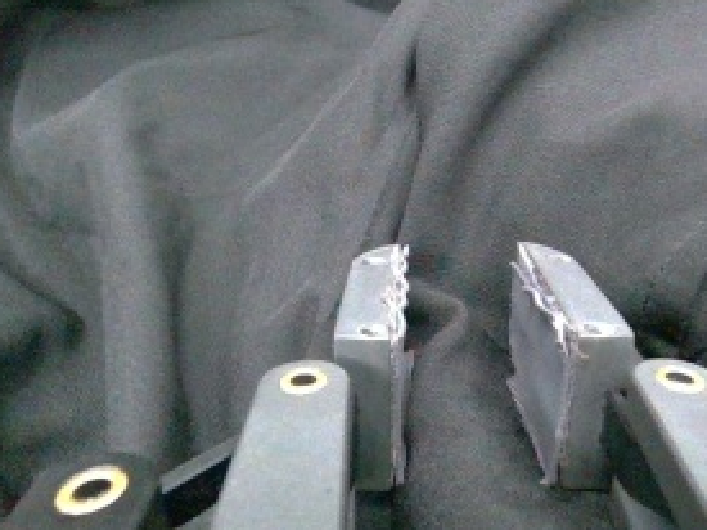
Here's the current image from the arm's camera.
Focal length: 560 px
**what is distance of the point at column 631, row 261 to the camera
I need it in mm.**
103 millimetres

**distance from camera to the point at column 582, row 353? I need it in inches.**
2.8 inches

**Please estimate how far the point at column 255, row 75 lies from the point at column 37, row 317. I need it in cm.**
10.5 centimetres

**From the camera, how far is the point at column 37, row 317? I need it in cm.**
15.7 centimetres

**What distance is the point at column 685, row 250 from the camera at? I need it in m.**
0.095 metres

